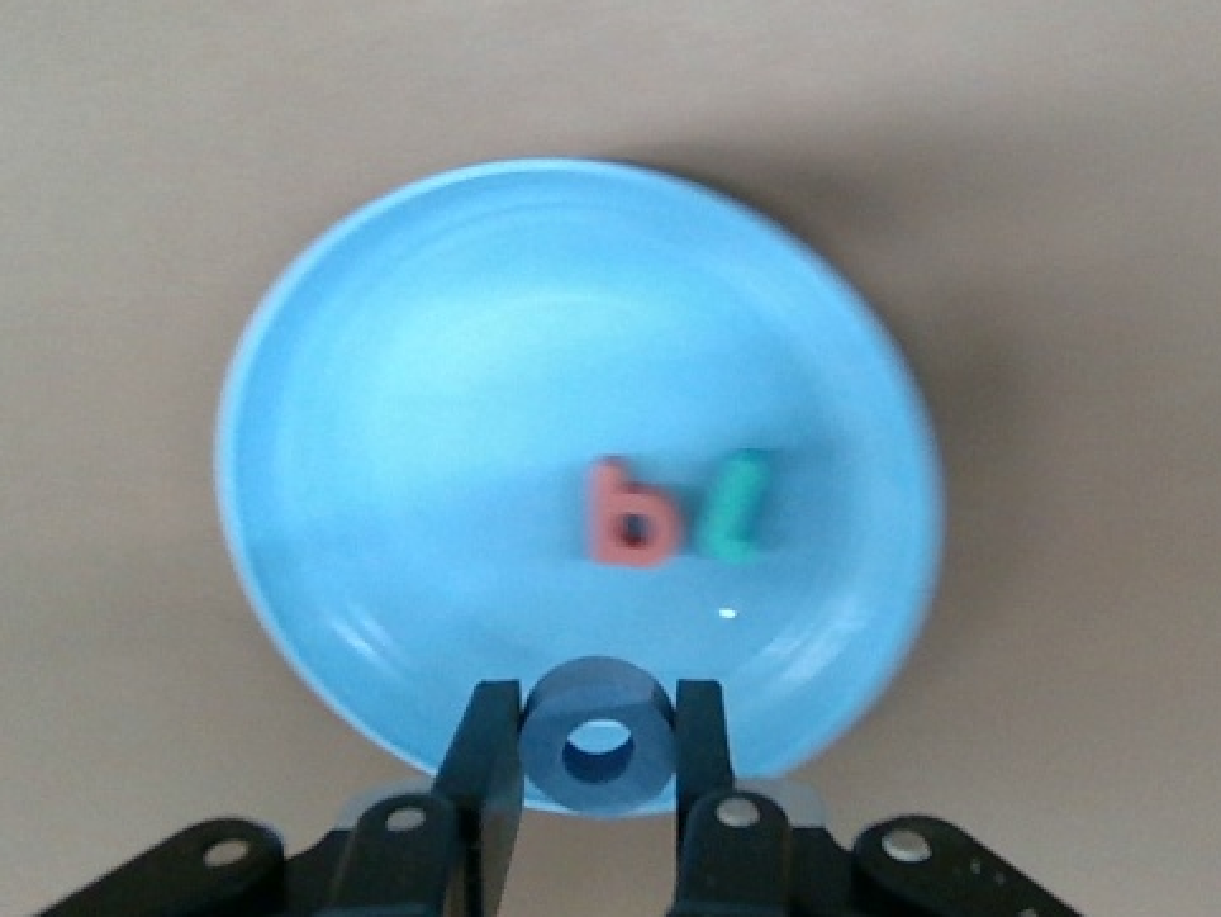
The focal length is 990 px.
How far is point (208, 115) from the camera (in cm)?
26.6
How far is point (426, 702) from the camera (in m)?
0.300
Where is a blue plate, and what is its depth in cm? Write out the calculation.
Pixel: (515, 322)
Edge pixels: (218, 460), (937, 471)
Size in the image = √((937 - 218)² + (471 - 460)²) = 719 px
Physical size ≈ 19.4 cm
Depth = focal length · physical size / size in the image = 990 · 19.4 / 719 = 26.7 cm
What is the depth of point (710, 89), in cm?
25.3
